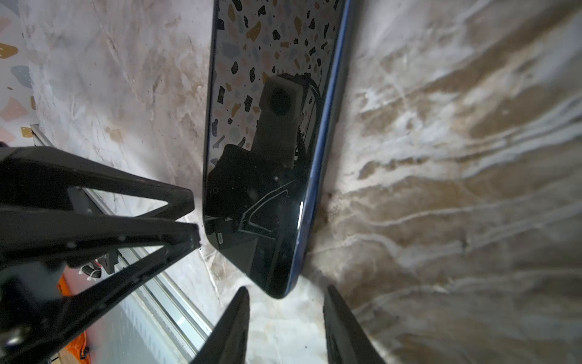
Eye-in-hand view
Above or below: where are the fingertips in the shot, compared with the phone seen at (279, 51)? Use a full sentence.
The fingertips appear below the phone seen at (279, 51) in the shot.
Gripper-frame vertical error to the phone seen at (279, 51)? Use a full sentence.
The TCP, moving up or down in gripper coordinates to center on the phone seen at (279, 51), needs to go 0.09 m up.
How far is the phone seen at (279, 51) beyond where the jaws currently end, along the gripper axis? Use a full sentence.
Ignoring sideways offset, the phone seen at (279, 51) is ahead of the fingertips along the gripper's axis by 0.04 m.
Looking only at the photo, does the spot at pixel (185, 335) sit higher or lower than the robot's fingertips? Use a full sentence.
The spot at pixel (185, 335) is lower in the photo.
